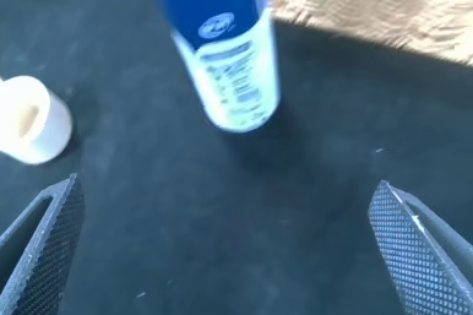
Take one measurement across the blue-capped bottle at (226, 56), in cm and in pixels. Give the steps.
Actual size: about 4.9 cm
Opposite edges: (184, 62), (274, 50)
Size in pixels = sqrt((274 - 184)^2 + (62 - 50)^2) = 91 px
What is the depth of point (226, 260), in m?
0.26
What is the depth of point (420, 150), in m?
0.25
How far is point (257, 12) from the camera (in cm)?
17.9
